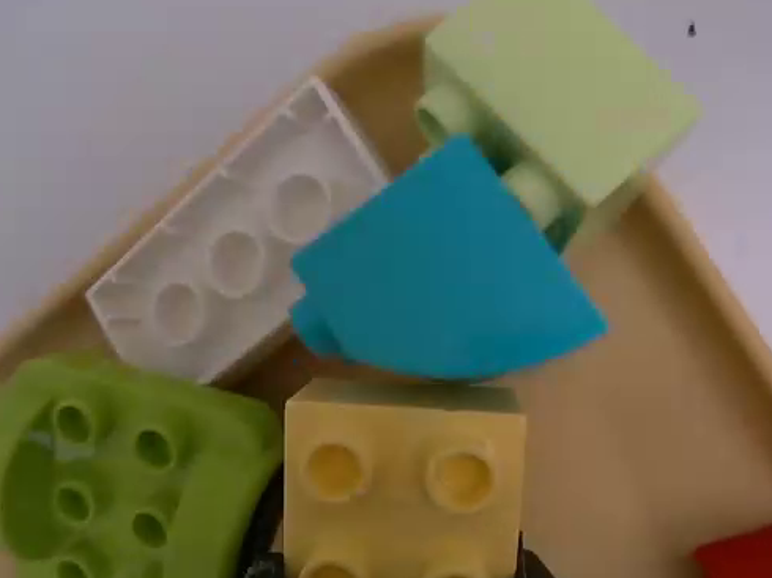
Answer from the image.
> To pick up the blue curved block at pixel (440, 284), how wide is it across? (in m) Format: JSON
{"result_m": 0.032}
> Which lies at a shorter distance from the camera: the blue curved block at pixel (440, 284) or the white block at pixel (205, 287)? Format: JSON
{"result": "blue curved block"}
